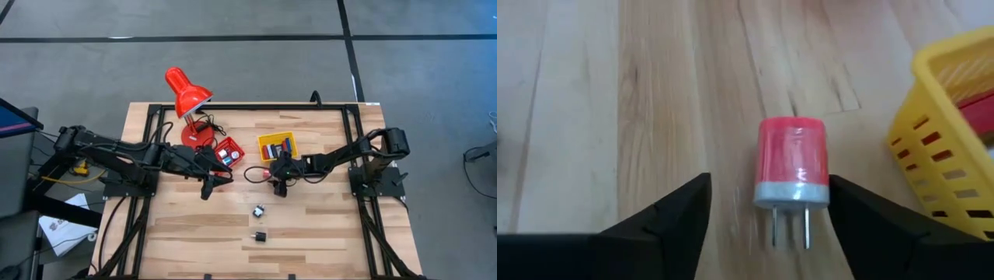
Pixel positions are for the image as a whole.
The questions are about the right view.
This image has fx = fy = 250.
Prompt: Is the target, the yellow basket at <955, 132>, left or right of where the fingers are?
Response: right

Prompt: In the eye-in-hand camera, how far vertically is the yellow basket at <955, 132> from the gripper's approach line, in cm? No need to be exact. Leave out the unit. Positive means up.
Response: +3

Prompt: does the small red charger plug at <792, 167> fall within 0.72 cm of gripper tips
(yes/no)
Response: No

